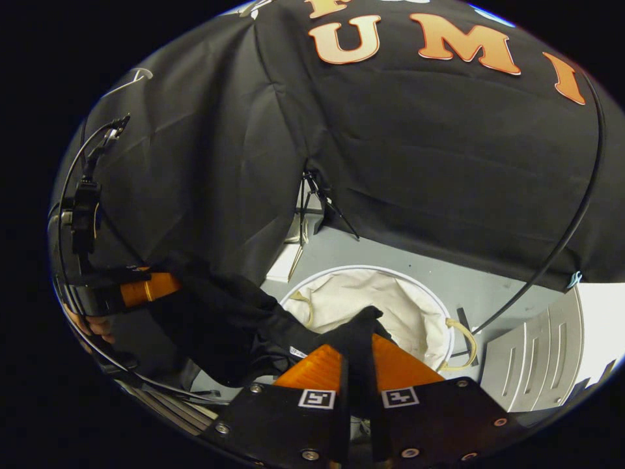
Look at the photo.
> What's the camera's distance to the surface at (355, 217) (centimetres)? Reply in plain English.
The z-distance from the camera to the surface at (355, 217) is 97 centimetres.
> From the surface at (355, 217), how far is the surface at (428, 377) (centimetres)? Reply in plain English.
The distance from the surface at (355, 217) to the surface at (428, 377) is 93 centimetres.
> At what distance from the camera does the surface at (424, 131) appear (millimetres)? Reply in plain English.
The camera sees the surface at (424, 131) at a depth of 545 millimetres.
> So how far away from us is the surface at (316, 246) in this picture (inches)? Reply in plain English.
The camera is separated from the surface at (316, 246) by 38 inches.
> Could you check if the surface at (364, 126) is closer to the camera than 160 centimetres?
Yes
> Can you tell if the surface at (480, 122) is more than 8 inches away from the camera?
Yes
